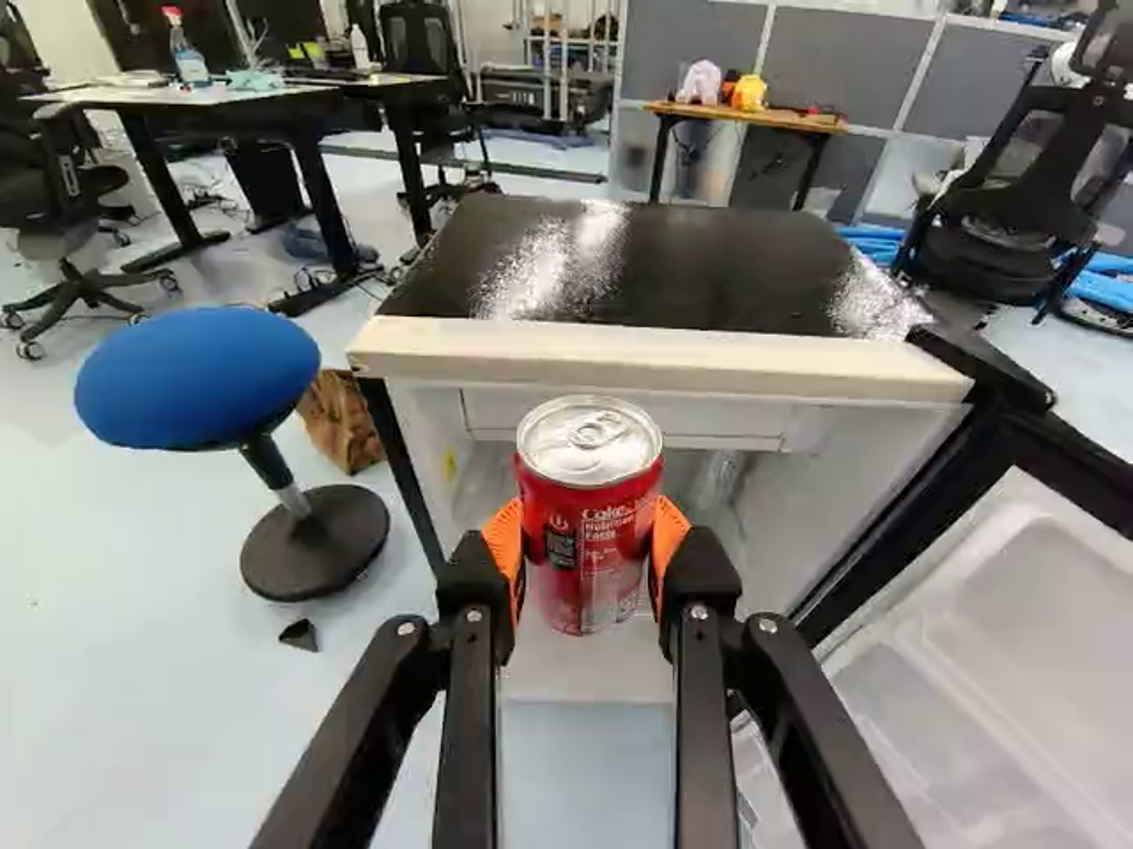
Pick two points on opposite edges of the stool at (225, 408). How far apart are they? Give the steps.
True size ≈ 58.1 cm
Edge pixels: (140, 324), (374, 555)
Size in the image = sqrt((374 - 140)^2 + (555 - 324)^2) = 329 px
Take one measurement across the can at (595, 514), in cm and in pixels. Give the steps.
True size ≈ 4.7 cm
Edge pixels: (523, 514), (652, 514)
Size in the image = 652 - 523 = 129 px
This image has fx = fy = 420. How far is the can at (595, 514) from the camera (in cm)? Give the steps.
Depth = focal length * true size / size in the image = 420 * 4.7 / 129 = 15.3 cm
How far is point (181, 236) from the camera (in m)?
2.299
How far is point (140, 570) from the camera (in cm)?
100.5
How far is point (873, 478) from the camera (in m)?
0.373
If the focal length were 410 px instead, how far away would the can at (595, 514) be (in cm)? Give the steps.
Depth = focal length * true size / size in the image = 410 * 4.7 / 129 = 14.9 cm
